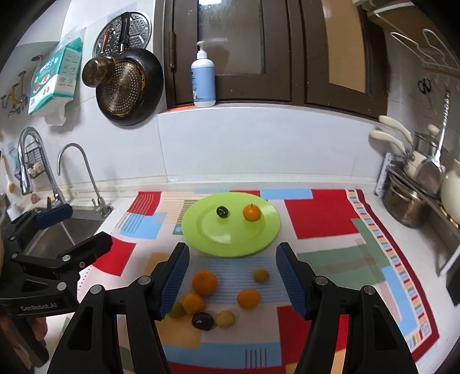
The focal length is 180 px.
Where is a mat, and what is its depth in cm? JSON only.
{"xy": [316, 219], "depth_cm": 41.0}
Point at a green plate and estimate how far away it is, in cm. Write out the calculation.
Position in the image: (207, 236)
Edges: (181, 224), (280, 224)
Apparent size = 280 - 181 = 99 px
Actual size ≈ 21.8 cm
Distance from the camera = focal length · actual size / apparent size = 180 · 21.8 / 99 = 39.6 cm
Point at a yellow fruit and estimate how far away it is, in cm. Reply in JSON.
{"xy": [261, 275], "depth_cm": 26.8}
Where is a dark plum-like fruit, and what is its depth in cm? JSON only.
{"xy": [202, 320], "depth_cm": 19.9}
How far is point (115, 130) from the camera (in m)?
0.42
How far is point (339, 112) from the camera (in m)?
0.43
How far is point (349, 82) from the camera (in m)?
0.39
